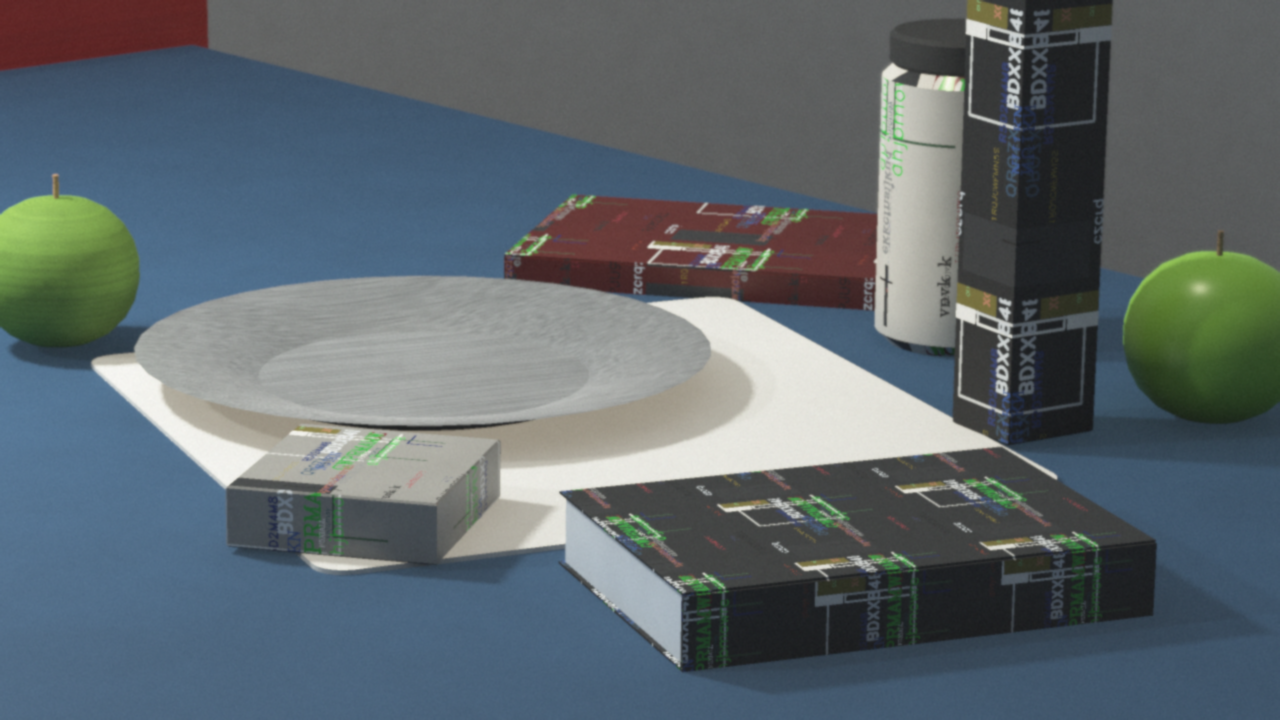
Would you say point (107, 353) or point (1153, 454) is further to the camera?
point (107, 353)

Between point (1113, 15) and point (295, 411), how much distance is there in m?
3.67

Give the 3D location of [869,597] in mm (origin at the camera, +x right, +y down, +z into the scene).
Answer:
(77, 80, 1258)

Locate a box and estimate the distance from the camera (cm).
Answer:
[364,494], 134.1 cm

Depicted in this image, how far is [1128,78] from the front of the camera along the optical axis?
5069 millimetres

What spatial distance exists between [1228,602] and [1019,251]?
21.1 cm

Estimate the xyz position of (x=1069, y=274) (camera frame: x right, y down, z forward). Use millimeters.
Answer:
(171, -34, 1489)

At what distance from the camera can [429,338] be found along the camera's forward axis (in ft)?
5.34

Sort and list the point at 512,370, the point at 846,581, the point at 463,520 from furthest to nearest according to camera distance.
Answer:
1. the point at 512,370
2. the point at 463,520
3. the point at 846,581

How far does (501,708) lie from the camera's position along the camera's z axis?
3.952 ft

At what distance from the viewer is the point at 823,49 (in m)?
4.89

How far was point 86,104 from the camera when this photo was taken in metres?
2.14

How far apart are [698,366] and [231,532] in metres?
0.26

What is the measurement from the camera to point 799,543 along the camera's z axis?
1.29 metres

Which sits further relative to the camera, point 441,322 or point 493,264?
point 493,264

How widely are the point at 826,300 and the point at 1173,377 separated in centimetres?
24.4

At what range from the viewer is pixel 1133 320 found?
4.994 ft

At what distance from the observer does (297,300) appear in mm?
1650
